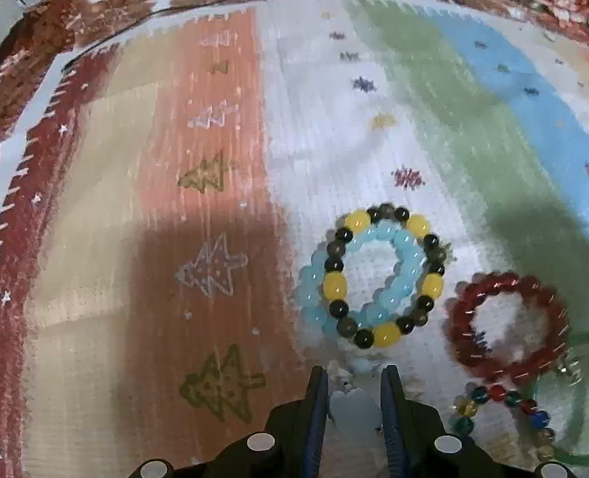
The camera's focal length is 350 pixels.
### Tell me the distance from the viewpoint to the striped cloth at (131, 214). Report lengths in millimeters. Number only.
219

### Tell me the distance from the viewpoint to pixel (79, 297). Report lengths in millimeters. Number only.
188

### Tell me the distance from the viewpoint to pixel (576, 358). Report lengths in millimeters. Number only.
149

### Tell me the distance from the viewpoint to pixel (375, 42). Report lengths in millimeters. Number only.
338

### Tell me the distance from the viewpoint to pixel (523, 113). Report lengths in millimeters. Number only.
274

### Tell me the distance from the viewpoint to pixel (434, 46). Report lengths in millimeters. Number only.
341

